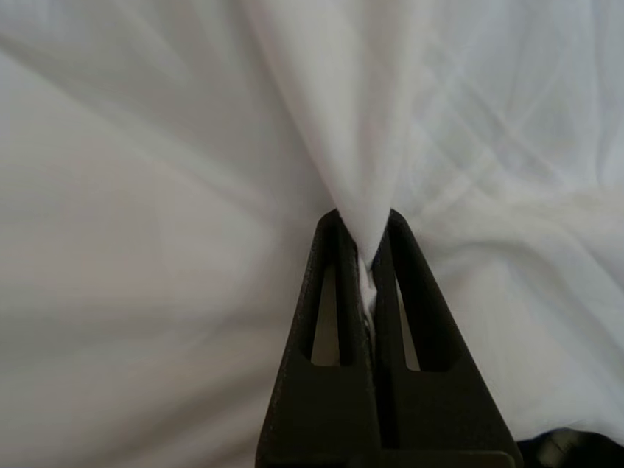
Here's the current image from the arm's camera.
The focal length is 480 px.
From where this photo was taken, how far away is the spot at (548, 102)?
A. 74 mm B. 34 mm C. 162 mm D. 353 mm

C.

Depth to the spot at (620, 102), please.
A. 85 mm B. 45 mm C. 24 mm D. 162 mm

D.

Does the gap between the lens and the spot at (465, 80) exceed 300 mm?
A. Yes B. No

B.

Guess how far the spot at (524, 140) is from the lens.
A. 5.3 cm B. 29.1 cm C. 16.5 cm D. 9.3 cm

C.

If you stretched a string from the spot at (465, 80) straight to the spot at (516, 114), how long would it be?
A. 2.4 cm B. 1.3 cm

A.

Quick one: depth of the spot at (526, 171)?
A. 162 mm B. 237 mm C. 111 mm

A.

